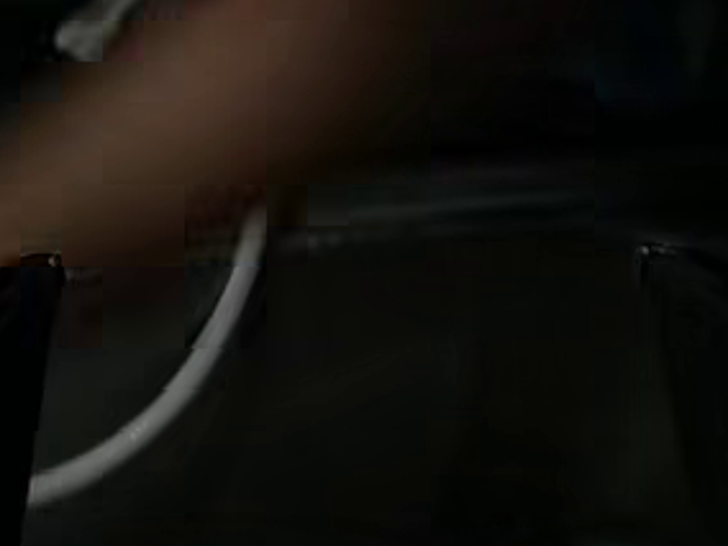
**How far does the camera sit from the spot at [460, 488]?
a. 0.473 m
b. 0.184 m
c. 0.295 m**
a

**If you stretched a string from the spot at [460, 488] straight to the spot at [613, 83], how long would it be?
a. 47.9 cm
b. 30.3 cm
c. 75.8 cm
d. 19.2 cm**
d

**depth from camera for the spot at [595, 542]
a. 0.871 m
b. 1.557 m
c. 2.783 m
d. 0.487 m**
d

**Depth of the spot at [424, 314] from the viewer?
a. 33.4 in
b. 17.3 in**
b

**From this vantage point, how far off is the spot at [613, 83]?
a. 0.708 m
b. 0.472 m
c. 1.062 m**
b

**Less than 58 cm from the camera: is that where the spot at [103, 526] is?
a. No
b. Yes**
b

